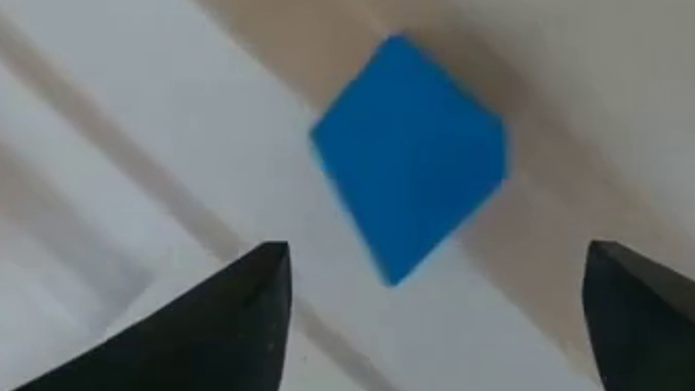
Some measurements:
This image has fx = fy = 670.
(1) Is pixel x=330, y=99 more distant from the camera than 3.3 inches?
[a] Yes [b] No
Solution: [a] Yes
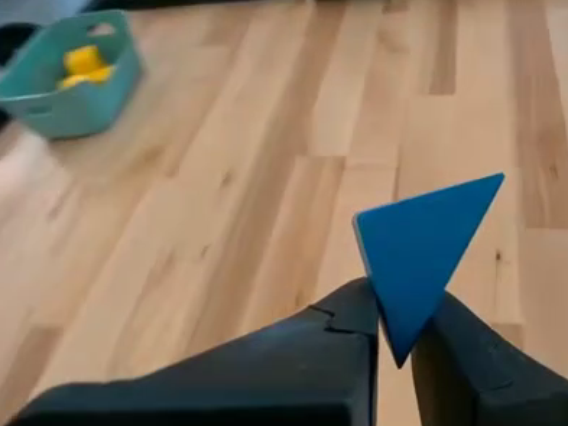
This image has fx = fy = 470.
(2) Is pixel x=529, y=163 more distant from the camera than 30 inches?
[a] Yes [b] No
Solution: [b] No
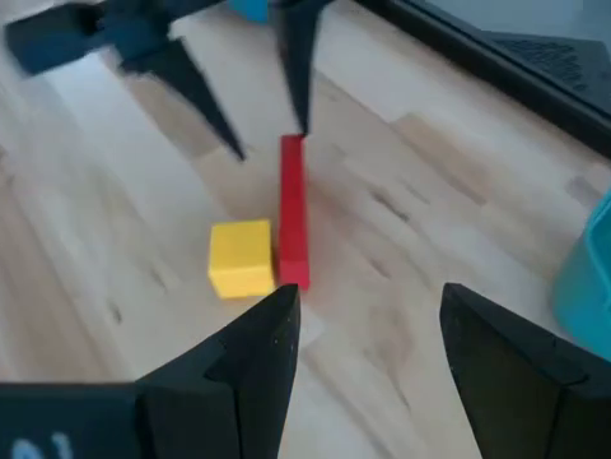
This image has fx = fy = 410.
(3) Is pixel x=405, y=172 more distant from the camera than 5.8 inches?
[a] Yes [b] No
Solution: [a] Yes
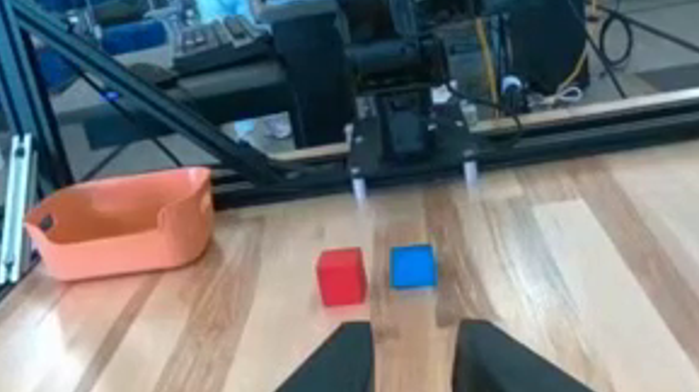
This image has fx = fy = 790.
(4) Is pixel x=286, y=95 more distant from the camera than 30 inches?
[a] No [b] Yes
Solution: [b] Yes
